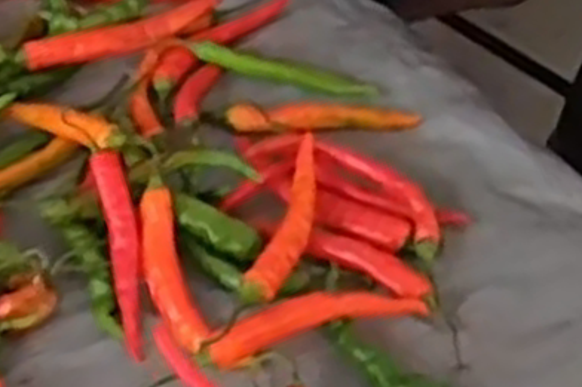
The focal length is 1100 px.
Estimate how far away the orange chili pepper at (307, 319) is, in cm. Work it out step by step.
Endpoints: (207, 359), (422, 300)
Actual span ≈ 9.9 cm
Apparent span = sqrt((422 - 207)^2 + (359 - 300)^2) = 223 px
Depth = focal length * actual span / apparent span = 1100 * 9.9 / 223 = 48.8 cm
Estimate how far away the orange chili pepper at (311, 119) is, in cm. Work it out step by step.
Endpoints: (225, 118), (418, 115)
Actual span ≈ 10.4 cm
Apparent span = sqrt((418 - 225)^2 + (118 - 115)^2) = 193 px
Depth = focal length * actual span / apparent span = 1100 * 10.4 / 193 = 59.3 cm
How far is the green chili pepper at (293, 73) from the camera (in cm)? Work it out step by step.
Endpoints: (189, 49), (377, 95)
Actual span ≈ 10.8 cm
Apparent span = sqrt((377 - 189)^2 + (95 - 49)^2) = 194 px
Depth = focal length * actual span / apparent span = 1100 * 10.8 / 194 = 61.2 cm
